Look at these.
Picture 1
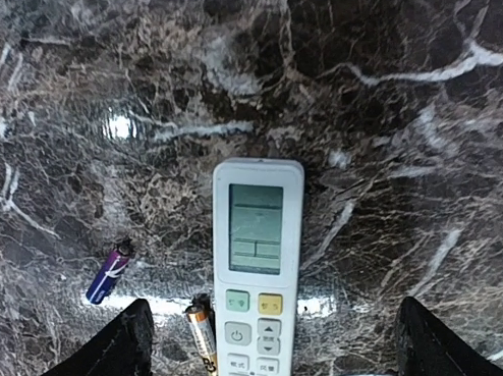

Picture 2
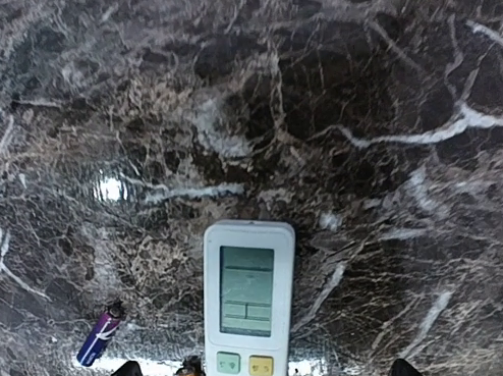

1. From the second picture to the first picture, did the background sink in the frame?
no
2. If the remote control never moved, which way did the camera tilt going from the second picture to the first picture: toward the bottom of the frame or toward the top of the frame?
toward the bottom of the frame
